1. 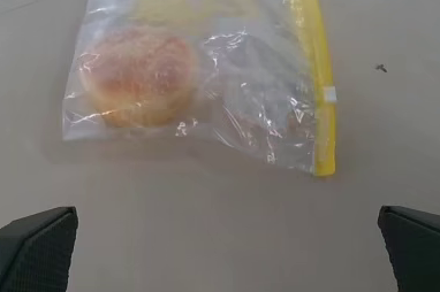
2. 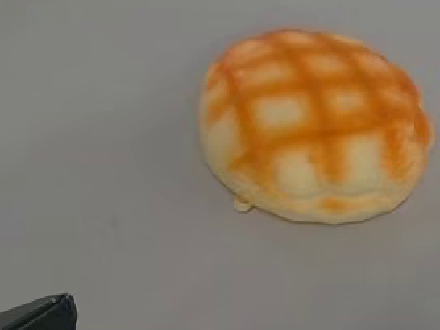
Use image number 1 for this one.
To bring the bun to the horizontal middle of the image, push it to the right.
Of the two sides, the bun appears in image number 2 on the right.
